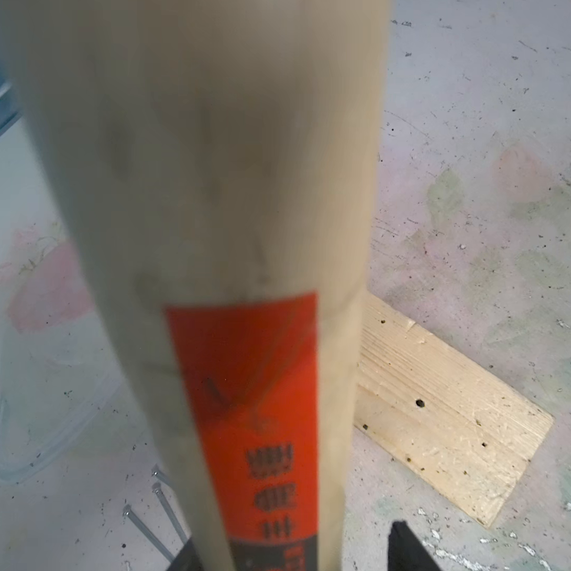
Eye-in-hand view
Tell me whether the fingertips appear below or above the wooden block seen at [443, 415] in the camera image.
below
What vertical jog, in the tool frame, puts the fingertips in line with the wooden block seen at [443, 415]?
down: 0.060 m
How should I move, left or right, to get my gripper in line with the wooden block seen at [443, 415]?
right
